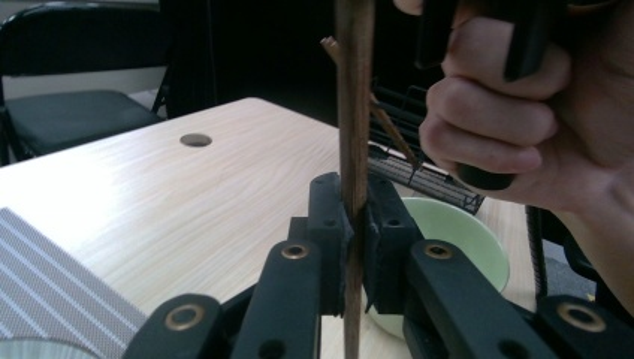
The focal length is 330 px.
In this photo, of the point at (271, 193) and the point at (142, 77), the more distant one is the point at (142, 77).
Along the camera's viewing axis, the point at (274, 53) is 1352 millimeters out.
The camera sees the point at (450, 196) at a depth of 496 millimeters.
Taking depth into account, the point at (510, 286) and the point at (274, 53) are 1243 millimeters apart.
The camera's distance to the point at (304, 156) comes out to 552 millimeters.
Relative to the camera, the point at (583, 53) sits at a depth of 120 millimeters.
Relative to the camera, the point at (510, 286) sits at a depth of 375 millimeters.
